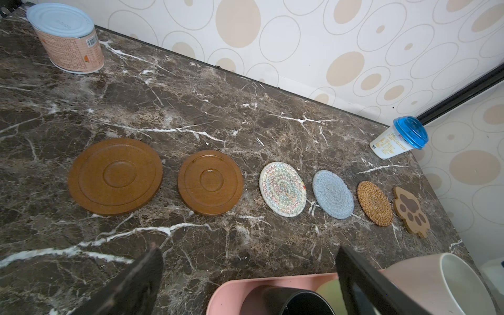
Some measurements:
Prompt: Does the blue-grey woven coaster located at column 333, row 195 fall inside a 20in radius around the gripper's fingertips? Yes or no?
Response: Yes.

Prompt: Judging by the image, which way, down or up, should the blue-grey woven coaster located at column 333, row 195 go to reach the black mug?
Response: Down.

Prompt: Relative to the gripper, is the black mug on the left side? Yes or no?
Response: No.

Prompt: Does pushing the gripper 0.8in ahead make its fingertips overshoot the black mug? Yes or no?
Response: No.

